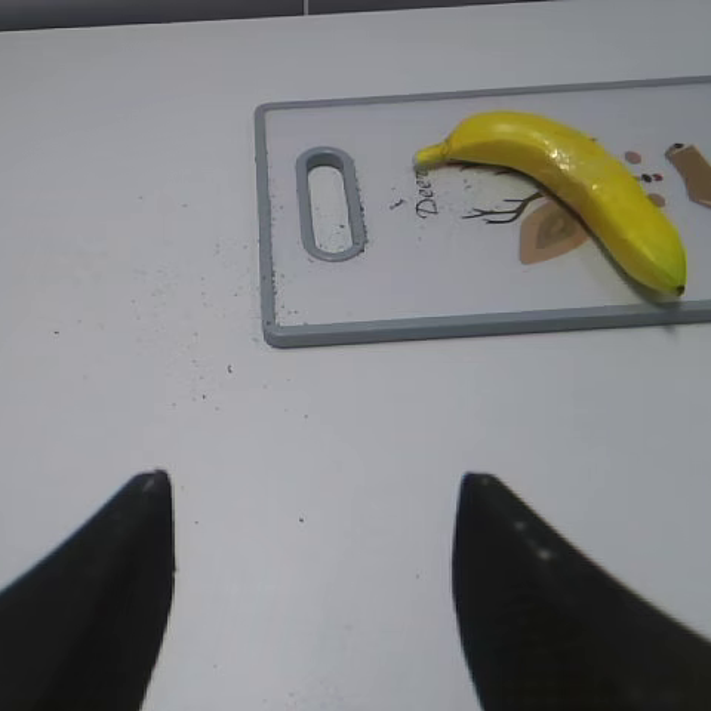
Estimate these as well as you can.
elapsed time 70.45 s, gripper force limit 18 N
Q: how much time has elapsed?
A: The elapsed time is 70.45 s.
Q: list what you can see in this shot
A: A yellow banana on a grey-edged cutting board, a white table with dark specks, and two dark gripper fingers.
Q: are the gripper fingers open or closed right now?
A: open, holding nothing
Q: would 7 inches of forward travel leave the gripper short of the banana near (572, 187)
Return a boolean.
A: True
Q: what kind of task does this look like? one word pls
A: Pick-and-place
